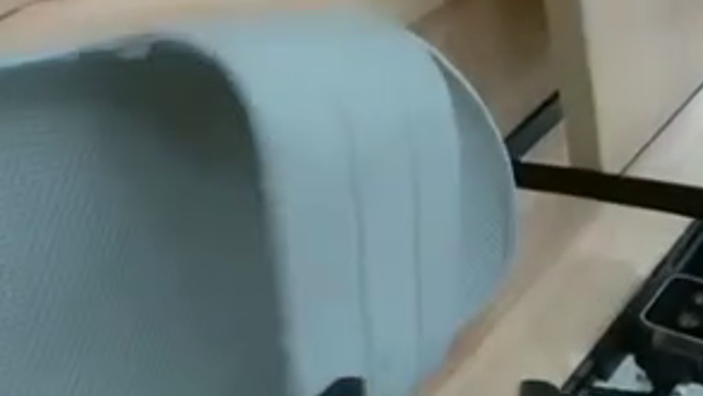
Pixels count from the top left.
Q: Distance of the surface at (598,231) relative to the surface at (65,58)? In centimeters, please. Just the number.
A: 26.9
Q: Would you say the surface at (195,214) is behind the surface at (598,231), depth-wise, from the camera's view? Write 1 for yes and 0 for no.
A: 0
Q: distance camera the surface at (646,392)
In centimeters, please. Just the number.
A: 37.9
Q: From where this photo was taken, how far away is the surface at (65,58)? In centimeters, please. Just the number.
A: 15.7
